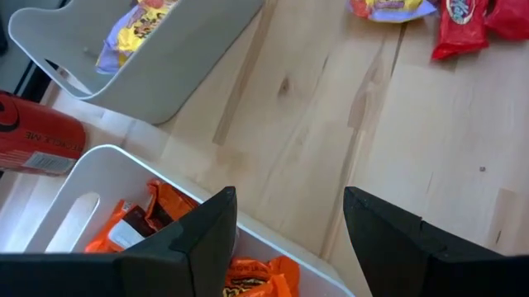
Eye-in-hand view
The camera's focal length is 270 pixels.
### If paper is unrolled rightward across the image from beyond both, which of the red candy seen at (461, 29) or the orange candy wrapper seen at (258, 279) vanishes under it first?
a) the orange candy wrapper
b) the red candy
a) the orange candy wrapper

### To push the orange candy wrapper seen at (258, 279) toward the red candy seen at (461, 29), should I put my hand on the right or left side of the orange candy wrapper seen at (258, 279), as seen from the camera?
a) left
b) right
a) left

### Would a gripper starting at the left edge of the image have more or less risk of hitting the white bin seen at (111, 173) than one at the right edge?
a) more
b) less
a) more

